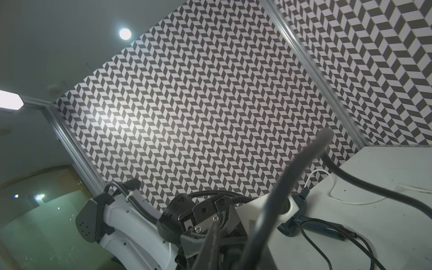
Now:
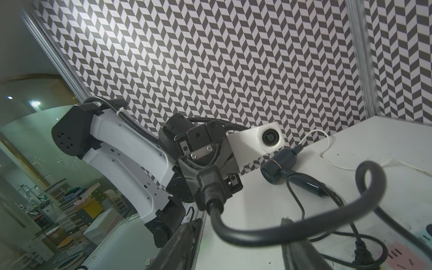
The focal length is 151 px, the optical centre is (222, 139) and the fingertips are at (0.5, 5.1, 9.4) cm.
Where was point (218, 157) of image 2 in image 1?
[226, 224]
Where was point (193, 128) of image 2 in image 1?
[200, 203]
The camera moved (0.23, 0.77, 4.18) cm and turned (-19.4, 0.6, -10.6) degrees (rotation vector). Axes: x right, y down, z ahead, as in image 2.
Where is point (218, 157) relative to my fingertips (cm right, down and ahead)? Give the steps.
Match in image 1: (226, 224)
Lens distortion: small
Corrected for the turn = (226, 224) rotated by (19.4, -0.6, 10.6) degrees = (215, 165)
Parallax in y = 165 - 157 = 8 px, too small to triangulate
Estimated depth ≈ 18.7 cm
Right of the camera = (x - centre x) × depth / focal length = (218 - 222) × 18.7 / 151 = -0.5 cm
Down from the camera = (y - centre y) × depth / focal length = (157 - 139) × 18.7 / 151 = 2.2 cm
From the fingertips = (right, down, depth) - fingertips = (-0.5, 2.2, 18.7) - (0.5, 5.1, 9.4) = (-1.0, -2.9, 9.3) cm
Between the fingers? no
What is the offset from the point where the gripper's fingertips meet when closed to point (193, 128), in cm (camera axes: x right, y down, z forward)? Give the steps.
Match in image 1: (200, 203)
Lens distortion: small, but non-square pixels can throw off triangulation
Estimated depth ≈ 20.0 cm
Right of the camera ≈ -3.9 cm
Down from the camera ≈ -1.3 cm
From the fingertips = (right, down, depth) - fingertips = (-3.9, -1.3, 20.0) - (0.5, 5.1, 9.4) = (-4.4, -6.4, 10.6) cm
Between the fingers? no
